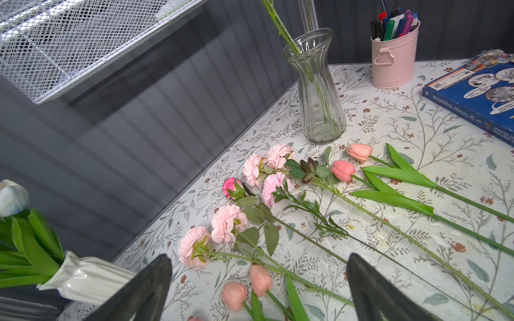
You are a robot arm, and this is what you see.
| TCP advance needed to reach the white ribbed vase | 11.8 centimeters |
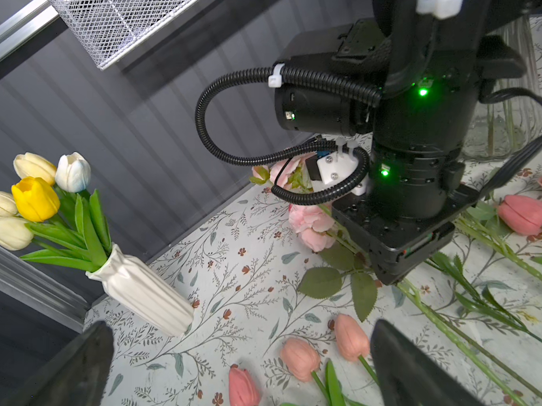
| TCP advance needed to reach the stem located at [413, 295] | 15.8 centimeters |
